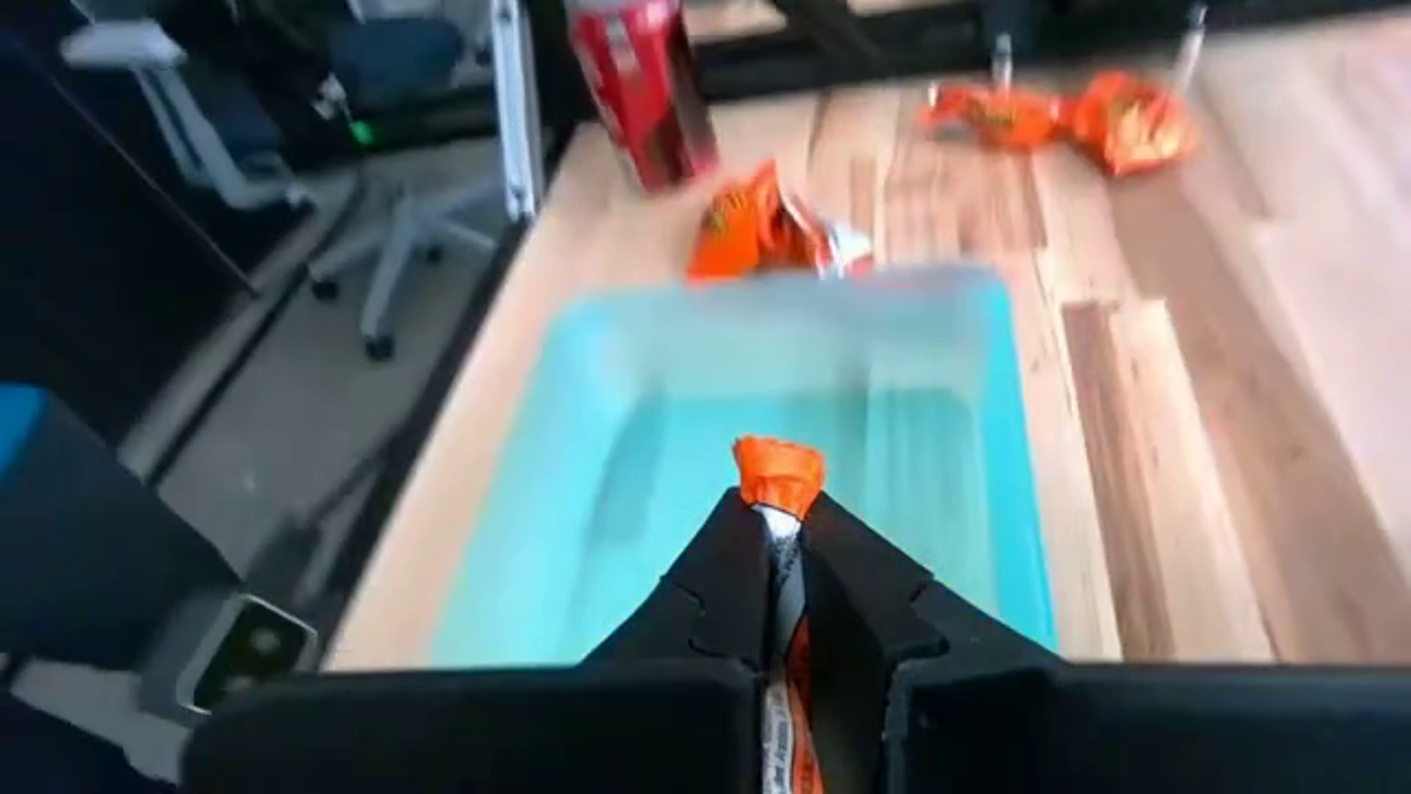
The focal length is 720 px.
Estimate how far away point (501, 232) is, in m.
0.49
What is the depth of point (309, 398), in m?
1.84
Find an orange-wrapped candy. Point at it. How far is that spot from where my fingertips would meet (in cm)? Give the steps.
Where the fingertips would meet: pixel (789, 519), depth ≈ 10.9 cm
Orange-wrapped candy: pixel (1129, 122), depth ≈ 37.7 cm
Forward = object depth - fingertip depth = 37.7 - 10.9 = 26.8 cm
Right of the fingertips ≈ 20.7 cm
Down from the fingertips ≈ -16.5 cm
Total distance = √(forward² + right² + down²) = √(26.8² + 20.7² + (-16.5)²) = 37.7 cm
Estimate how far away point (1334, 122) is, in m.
0.37
